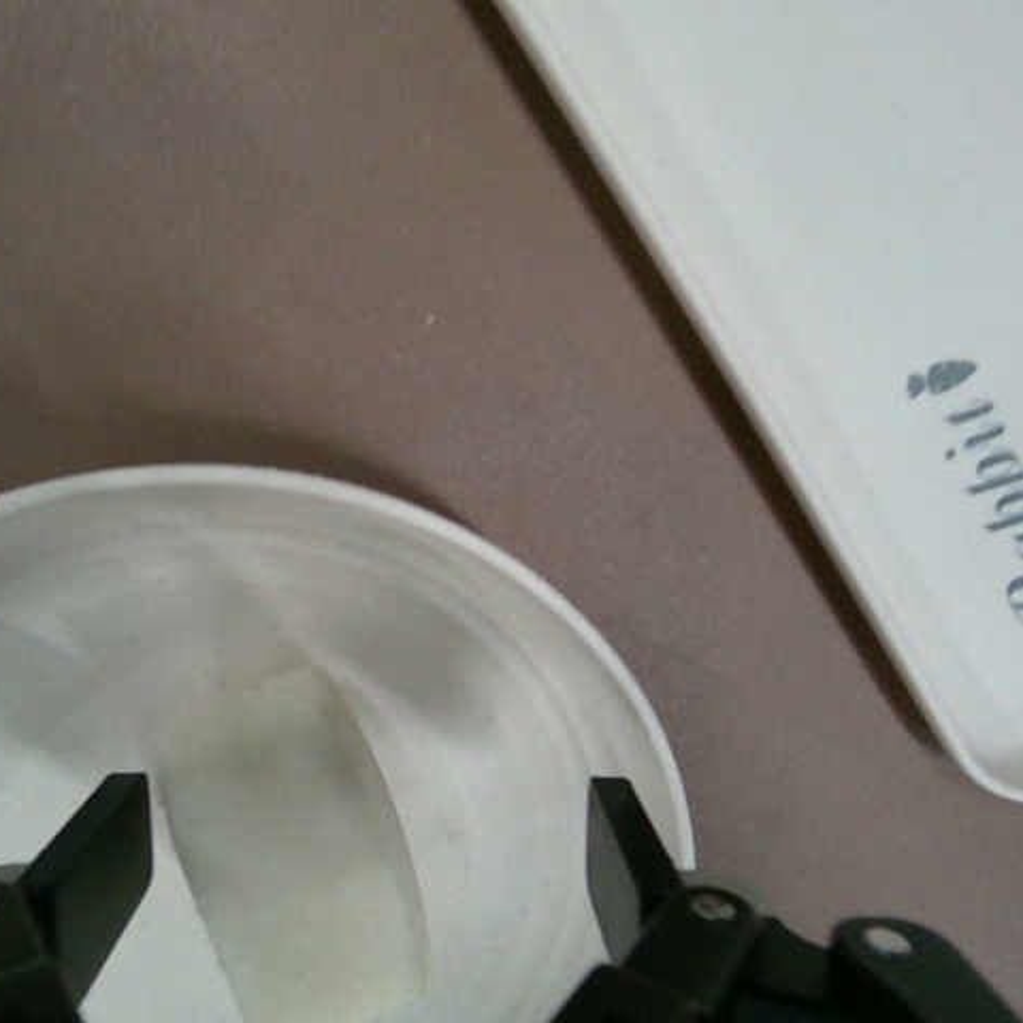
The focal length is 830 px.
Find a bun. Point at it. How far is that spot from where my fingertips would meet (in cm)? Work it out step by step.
Where the fingertips would meet: pixel (368, 833), depth ≈ 16.4 cm
Bun: pixel (297, 853), depth ≈ 16.2 cm
Forward = object depth - fingertip depth = 16.2 - 16.4 = -0.2 cm
Right of the fingertips ≈ -1.4 cm
Down from the fingertips ≈ 0.3 cm
Straight-line distance = √(forward² + right² + down²) = √((-0.2)² + (-1.4)² + 0.3²) = 1.4 cm
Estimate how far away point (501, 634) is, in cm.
17.0
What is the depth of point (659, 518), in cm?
17.7
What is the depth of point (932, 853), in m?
0.209
